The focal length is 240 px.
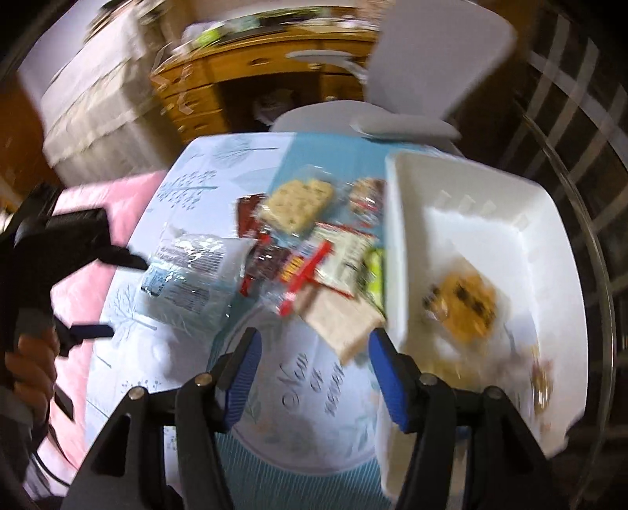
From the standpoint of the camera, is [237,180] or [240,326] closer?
[240,326]

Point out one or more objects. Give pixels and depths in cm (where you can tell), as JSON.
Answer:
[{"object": "chip cookie", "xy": [467, 310], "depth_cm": 19.3}, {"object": "clear blue-tinted packet", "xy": [188, 275]}, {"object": "white tray", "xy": [408, 243]}, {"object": "beige wafer pack", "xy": [338, 322], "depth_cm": 21.7}, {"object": "pale square cracker pack", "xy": [298, 204], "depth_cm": 27.4}]

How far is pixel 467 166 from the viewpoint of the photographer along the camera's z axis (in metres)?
0.21

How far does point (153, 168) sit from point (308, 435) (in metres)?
1.59

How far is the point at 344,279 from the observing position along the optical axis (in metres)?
0.22

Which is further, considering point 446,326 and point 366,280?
point 366,280

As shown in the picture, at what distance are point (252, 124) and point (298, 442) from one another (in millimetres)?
1495

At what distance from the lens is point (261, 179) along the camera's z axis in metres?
0.34

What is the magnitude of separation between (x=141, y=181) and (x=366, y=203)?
2.198 feet

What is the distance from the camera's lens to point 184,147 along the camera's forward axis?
47.28 inches

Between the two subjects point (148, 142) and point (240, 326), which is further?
point (148, 142)

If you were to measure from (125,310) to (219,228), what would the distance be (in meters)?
0.19

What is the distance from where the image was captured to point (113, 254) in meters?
0.14

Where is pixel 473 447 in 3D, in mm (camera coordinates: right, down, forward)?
(52, 58, 49)

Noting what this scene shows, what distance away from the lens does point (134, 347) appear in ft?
0.80

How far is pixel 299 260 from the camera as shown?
234mm

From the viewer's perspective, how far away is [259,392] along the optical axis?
0.22 metres

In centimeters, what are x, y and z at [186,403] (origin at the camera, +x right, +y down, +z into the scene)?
(-4.2, 4.3, 6.1)
